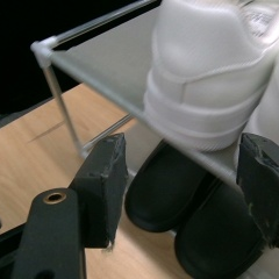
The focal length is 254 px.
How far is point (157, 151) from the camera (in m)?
0.378
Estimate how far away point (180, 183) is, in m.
0.354
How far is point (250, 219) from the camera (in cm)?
32.0
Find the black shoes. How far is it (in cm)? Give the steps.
Position in the image: (172, 192)
Edges: (137, 174), (189, 210)
Size in pixels = sqrt((189 - 137)^2 + (210 - 174)^2) = 63 px
Physical size: about 8.8 cm
Distance = focal length * physical size / size in pixels = 254 * 8.8 / 63 = 35.5 cm
